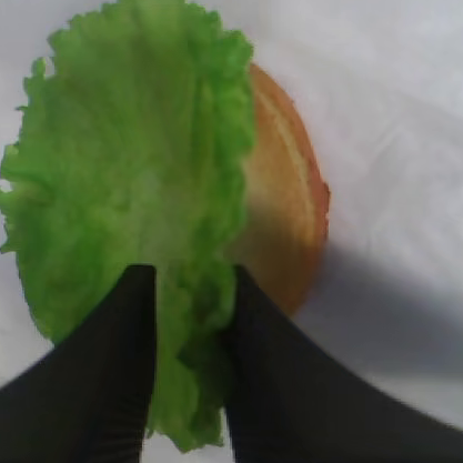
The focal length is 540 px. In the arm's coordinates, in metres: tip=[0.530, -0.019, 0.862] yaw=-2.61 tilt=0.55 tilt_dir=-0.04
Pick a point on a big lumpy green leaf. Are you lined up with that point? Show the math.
Big lumpy green leaf: at (122, 168)
Going straight down, the gripper lands at: (188, 293)
Gap right in the picture ≈ -0.026 m
Gap up in the picture ≈ 0.026 m
Picture right, in the arm's axes = (cos(yaw), sin(yaw)) = (cos(-2.61), sin(-2.61)) = (-0.862, -0.507)
Picture up, in the arm's axes = (-sin(yaw), cos(yaw)) = (0.507, -0.862)
Move = gap right * picture right + gap up * picture up = -0.026 * (-0.862, -0.507) + 0.026 * (0.507, -0.862) = (0.036, -0.009) m
Target = tip + move = (0.530, -0.019) + (0.036, -0.009) = (0.566, -0.028) m
Length of the move = sqrt(0.036^2 + (-0.009)^2) = 0.037 m
Lined up (within 0.02 m)? 0.037 >= 0.02, so no
